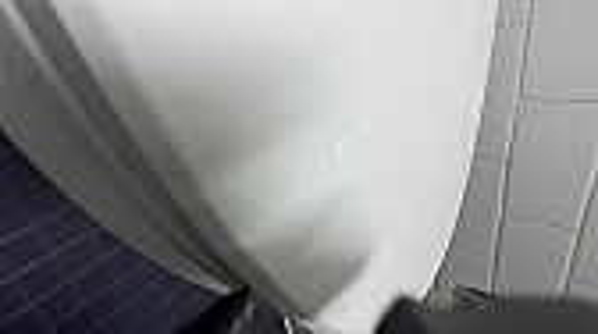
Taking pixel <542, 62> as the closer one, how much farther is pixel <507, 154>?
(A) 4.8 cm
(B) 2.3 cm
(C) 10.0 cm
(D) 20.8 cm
A
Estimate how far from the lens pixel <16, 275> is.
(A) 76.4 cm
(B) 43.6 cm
B
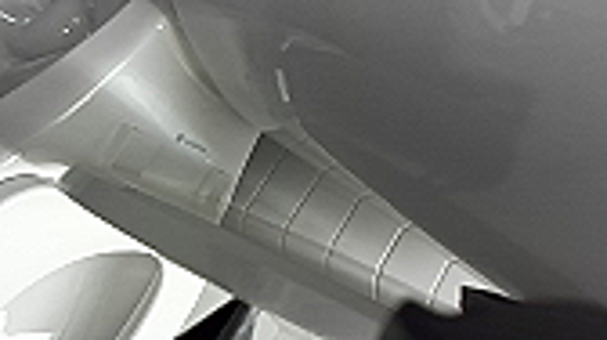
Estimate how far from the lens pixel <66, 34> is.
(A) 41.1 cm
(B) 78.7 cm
A
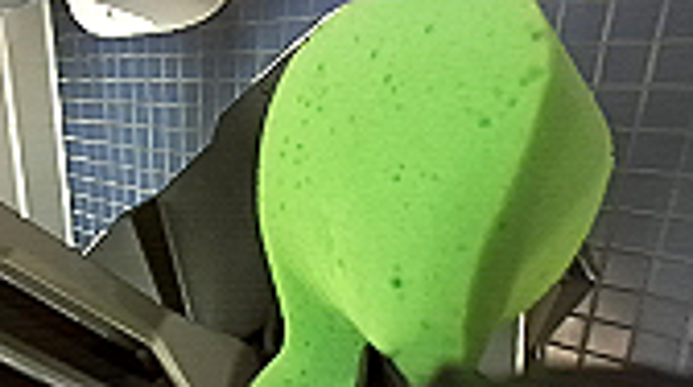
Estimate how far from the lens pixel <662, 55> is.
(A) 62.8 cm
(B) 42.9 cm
B
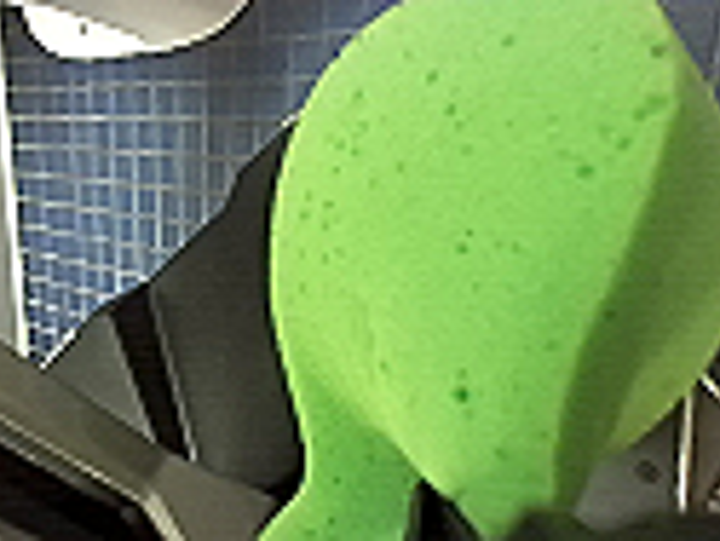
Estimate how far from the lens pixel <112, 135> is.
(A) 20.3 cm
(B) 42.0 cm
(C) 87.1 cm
C
